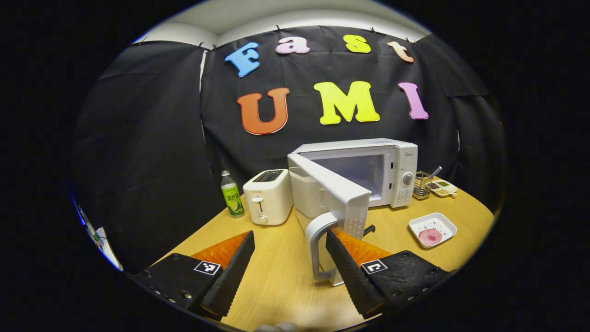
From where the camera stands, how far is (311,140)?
0.765m

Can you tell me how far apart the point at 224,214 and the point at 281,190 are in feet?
1.008

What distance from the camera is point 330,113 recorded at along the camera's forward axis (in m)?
0.725

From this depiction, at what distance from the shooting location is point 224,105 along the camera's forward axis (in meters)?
0.728

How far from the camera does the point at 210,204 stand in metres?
0.780

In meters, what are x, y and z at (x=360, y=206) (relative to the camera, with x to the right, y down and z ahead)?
(0.062, 0.040, 0.122)

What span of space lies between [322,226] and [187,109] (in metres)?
0.919

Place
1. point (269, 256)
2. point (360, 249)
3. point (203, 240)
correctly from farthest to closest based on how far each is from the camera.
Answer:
point (203, 240), point (269, 256), point (360, 249)

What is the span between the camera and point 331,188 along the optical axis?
0.150 meters

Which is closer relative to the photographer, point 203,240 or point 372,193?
point 203,240

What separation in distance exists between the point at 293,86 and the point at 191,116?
61.8cm

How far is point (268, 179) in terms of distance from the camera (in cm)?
48.0

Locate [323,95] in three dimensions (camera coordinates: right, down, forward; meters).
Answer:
(0.166, -0.451, 0.705)

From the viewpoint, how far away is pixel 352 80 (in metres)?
0.662

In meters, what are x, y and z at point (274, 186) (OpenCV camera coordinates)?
(-0.055, 0.059, 0.421)

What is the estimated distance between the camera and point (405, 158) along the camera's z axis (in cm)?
33.9

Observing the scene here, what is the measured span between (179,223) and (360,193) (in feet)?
2.936

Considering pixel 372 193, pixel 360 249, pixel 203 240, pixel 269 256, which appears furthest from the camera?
pixel 372 193

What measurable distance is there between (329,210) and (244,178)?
0.741 metres

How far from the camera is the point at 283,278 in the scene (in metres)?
0.228

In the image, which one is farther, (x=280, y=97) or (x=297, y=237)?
(x=280, y=97)

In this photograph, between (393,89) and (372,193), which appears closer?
(372,193)

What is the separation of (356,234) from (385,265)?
0.237 feet
